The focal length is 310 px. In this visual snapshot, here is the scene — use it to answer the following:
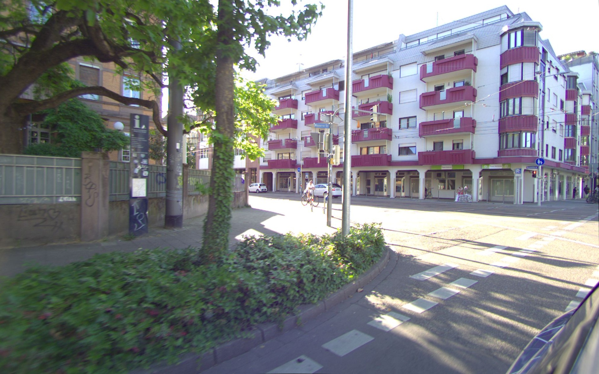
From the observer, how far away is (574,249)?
709 centimetres

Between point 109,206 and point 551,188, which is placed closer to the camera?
point 109,206

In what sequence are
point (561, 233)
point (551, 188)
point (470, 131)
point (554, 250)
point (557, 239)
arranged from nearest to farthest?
point (554, 250)
point (557, 239)
point (561, 233)
point (470, 131)
point (551, 188)

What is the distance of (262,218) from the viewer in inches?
459

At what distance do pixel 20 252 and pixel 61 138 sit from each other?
15544 millimetres

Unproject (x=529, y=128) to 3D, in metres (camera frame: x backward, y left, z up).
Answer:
(-25.55, -19.28, 4.39)

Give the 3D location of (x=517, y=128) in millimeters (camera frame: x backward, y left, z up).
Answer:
(-25883, -18575, 4396)

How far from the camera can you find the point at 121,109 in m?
23.6

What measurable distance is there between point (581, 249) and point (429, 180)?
29.7m

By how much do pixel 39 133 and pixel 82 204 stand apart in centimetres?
1936

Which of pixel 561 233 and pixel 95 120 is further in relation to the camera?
pixel 95 120

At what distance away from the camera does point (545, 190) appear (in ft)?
100

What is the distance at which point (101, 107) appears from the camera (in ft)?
74.5

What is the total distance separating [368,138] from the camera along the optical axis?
3449 cm

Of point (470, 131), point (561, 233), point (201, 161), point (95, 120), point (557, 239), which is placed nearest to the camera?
point (557, 239)

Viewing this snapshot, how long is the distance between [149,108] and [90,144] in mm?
11623

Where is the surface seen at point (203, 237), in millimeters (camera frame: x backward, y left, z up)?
(-7753, 2304, -1289)

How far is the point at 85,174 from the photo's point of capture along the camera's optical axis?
6571mm

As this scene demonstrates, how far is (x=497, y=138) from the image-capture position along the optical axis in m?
27.5

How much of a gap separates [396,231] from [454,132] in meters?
23.5

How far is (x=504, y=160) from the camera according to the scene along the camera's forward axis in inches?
1029

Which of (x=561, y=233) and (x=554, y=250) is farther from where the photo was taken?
(x=561, y=233)

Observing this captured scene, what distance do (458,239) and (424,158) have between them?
23.8m
